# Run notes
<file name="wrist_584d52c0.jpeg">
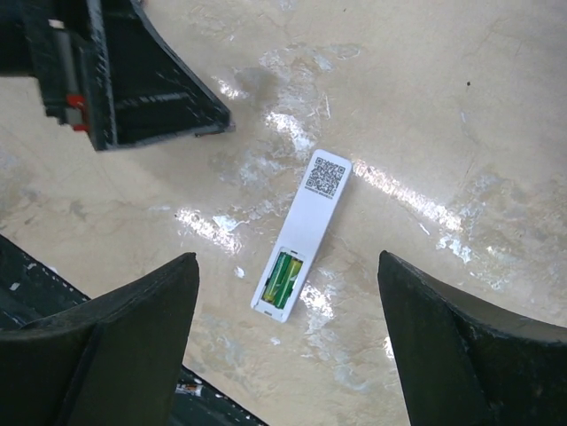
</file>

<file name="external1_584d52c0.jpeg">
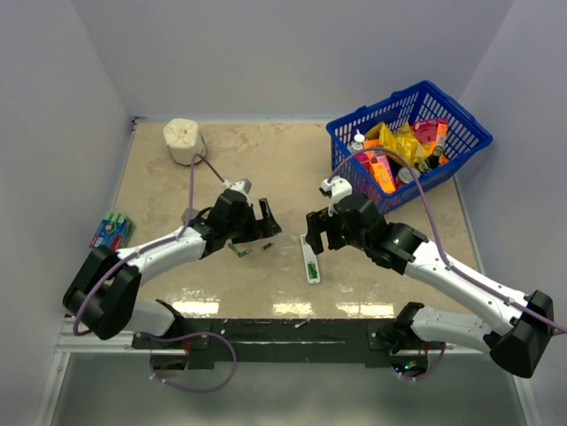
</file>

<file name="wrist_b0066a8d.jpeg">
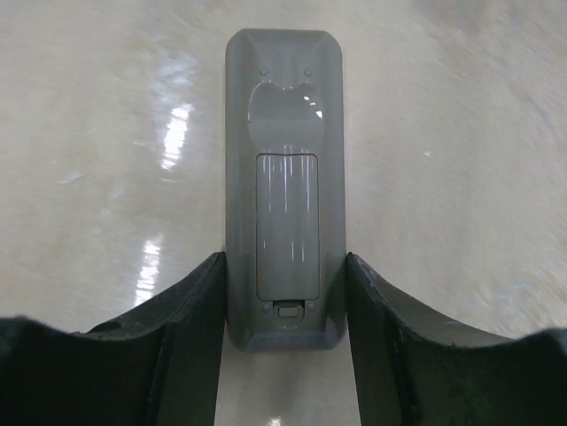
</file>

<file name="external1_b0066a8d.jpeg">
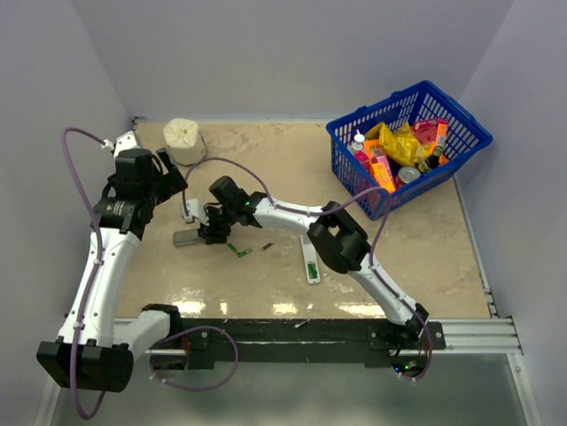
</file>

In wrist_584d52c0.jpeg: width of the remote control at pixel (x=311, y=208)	4 cm
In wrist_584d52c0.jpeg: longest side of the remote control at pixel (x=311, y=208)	15 cm
